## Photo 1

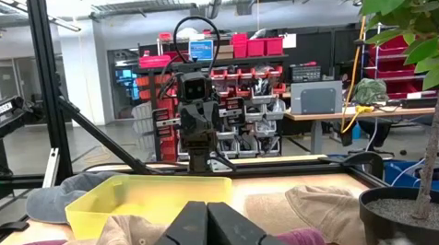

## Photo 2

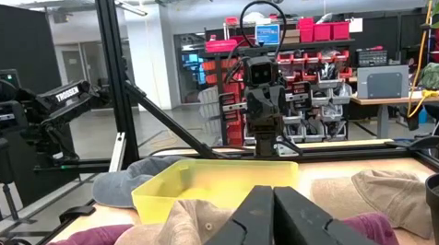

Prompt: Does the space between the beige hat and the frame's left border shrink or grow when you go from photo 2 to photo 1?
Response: shrink

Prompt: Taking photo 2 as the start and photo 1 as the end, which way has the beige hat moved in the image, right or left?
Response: left

